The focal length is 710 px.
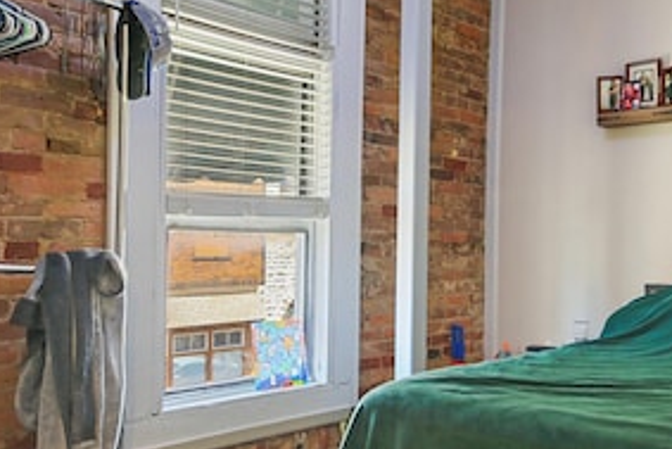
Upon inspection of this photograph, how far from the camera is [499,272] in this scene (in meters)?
4.07

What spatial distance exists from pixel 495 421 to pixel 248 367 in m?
1.83

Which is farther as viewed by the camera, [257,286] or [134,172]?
[257,286]

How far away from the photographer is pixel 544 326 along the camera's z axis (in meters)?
3.84

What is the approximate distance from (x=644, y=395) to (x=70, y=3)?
7.40 ft

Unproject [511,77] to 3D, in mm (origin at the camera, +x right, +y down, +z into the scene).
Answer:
(1037, -857, 4037)

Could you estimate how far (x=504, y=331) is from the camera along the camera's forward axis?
4.03m

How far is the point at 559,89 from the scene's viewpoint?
12.5 feet

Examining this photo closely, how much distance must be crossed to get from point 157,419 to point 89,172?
94cm

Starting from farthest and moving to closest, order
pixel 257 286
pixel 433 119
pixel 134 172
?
pixel 433 119 → pixel 257 286 → pixel 134 172

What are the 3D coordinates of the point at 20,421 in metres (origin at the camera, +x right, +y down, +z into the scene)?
(-0.92, 0.59, 2.27)

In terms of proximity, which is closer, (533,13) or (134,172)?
(134,172)

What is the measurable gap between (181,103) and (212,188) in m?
0.36

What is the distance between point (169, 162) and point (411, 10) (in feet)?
4.38

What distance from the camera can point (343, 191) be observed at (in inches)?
133

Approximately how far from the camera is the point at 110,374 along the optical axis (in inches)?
89.8

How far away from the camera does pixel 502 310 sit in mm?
4041

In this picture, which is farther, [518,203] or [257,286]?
[518,203]

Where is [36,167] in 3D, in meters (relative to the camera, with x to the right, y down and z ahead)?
(-0.96, -0.19, 2.53)

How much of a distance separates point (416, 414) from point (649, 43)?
260 cm

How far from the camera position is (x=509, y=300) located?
4.01m

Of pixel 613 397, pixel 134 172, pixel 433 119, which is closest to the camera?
pixel 613 397

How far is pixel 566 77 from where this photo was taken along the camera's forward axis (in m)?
3.77
